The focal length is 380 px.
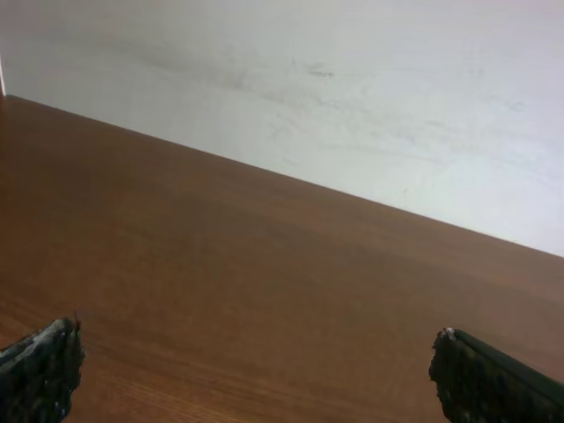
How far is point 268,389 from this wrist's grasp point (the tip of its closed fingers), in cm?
21.2

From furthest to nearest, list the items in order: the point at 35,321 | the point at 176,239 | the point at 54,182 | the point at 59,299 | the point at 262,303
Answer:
the point at 54,182
the point at 176,239
the point at 262,303
the point at 59,299
the point at 35,321

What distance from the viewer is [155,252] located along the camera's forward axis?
15.22 inches

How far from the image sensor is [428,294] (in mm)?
442

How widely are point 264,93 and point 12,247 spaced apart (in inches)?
15.26

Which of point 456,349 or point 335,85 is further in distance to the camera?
point 335,85

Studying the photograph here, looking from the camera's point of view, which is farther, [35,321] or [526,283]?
[526,283]

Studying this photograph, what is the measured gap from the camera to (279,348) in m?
0.32

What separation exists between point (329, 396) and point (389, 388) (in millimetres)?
56

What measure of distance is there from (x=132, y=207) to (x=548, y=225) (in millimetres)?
614

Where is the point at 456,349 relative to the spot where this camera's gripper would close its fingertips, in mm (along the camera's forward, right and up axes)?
(-2, 47, 1)

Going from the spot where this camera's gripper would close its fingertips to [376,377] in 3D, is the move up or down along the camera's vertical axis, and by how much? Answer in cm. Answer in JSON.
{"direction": "down", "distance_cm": 10.4}

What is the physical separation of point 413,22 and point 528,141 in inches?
9.37

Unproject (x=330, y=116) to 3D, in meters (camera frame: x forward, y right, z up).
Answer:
(0.579, 0.072, 0.142)

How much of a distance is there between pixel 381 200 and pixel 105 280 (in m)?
0.44

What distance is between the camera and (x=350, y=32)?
52.5cm

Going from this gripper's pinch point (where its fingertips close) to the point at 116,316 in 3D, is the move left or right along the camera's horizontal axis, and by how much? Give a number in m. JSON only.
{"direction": "left", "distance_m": 0.130}

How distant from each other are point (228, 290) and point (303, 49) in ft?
1.19

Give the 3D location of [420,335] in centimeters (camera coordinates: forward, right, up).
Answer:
(37.8, 13.5, -12.1)

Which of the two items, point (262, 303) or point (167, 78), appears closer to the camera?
point (262, 303)

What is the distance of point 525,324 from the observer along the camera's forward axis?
438 millimetres

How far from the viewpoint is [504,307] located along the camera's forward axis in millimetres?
458

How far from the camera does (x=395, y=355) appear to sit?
34.6 cm

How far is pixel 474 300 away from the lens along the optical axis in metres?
0.46

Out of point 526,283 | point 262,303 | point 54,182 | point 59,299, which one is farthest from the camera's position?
point 526,283

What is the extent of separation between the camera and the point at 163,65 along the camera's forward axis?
57.6cm

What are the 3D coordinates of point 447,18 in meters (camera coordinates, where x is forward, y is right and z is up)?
(0.504, 0.215, 0.252)
